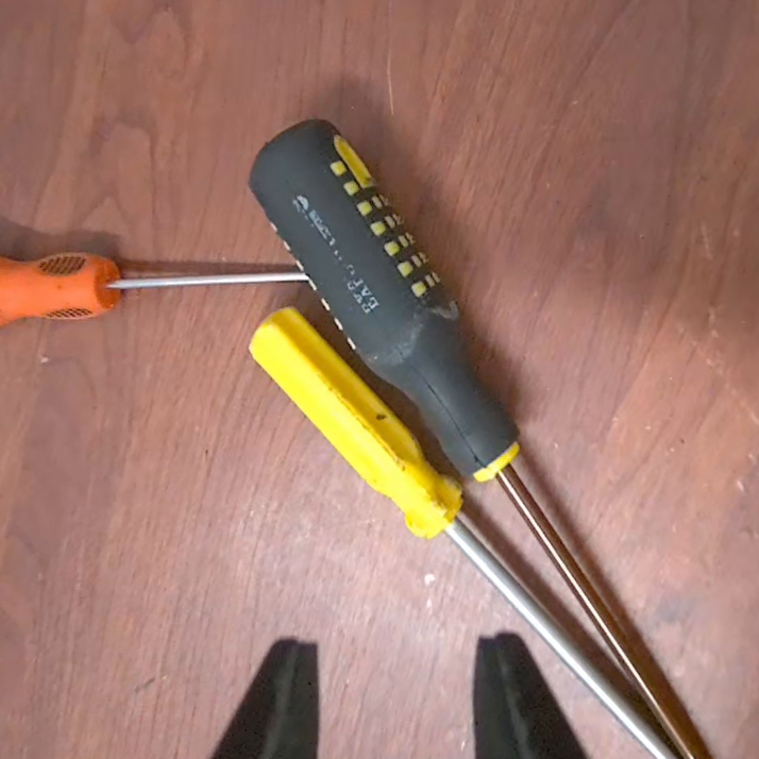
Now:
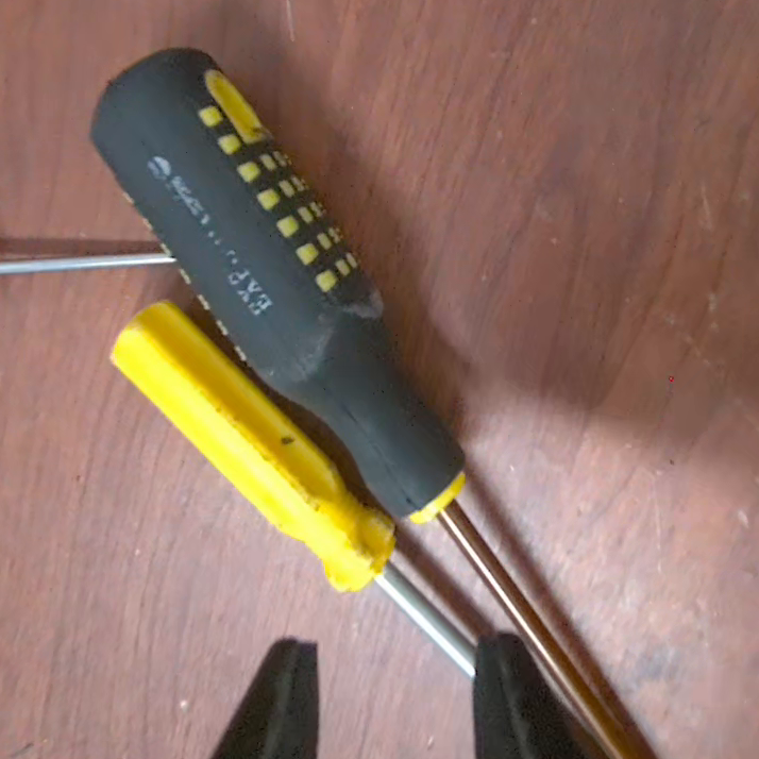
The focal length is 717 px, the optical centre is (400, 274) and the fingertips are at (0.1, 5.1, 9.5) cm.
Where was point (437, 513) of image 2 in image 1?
[497, 473]
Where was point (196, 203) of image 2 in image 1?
[326, 230]
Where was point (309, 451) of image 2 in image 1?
[398, 425]
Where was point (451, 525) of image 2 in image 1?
[508, 487]
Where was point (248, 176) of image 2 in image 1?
[364, 212]
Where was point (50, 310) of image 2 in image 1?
[193, 317]
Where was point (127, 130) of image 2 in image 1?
[277, 177]
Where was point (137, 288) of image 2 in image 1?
[264, 300]
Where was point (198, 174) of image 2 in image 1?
[328, 209]
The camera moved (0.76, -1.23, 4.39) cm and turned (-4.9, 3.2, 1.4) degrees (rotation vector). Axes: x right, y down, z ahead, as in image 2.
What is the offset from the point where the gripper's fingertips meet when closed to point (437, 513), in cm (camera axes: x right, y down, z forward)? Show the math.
Match in image 1: (497, 473)
Lens distortion: small
With the camera's turn undone = (497, 473) rotated by (4.9, -3.2, -1.4) degrees = (459, 405)
Parallax in y = 405 - 513 = -108 px
Pixels from centre = 405 - 274 = 131 px
Depth = (focal length × move down - pixels from centre × move ahead) / parallax = (717 × (-1.23) - 131 × 4.39) / (-108) = (-881.91 - 575.09) / (-108) = -1457 / (-108) = 13.5 cm
Right of the camera ≈ 0.7 cm
Down from the camera ≈ 4.2 cm
Offset = (right, down, depth) - fingertips = (0.7, 4.2, 13.5) - (0.1, 5.1, 9.5) = (0.6, -0.9, 4.0) cm
Would the fingertips close on that exact spot? no
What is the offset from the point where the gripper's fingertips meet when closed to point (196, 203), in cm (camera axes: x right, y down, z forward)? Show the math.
Match in image 1: (326, 230)
Lens distortion: small
With the camera's turn undone = (326, 230) rotated by (4.9, -3.2, -1.4) degrees = (283, 170)
Parallax in x = 283 - 196 = 87 px
Pixels from centre = 283 - 400 = -117 px
Depth = (focal length × move right - pixels from centre × move ahead) / parallax = (717 × 0.76 - (-117) × 4.39) / 87 = (544.92 - (-513.63)) / 87 = 1058.55 / 87 = 12.2 cm
Right of the camera = (x - centre x) × depth / focal length = (196 - 400) × 12.2 / 717 = -3.5 cm
Down from the camera = (y - centre y) × depth / focal length = (203 - 274) × 12.2 / 717 = -1.2 cm
Offset = (right, down, depth) - fingertips = (-3.5, -1.2, 12.2) - (0.1, 5.1, 9.5) = (-3.6, -6.3, 2.7) cm
Would the fingertips close on that exact spot? no
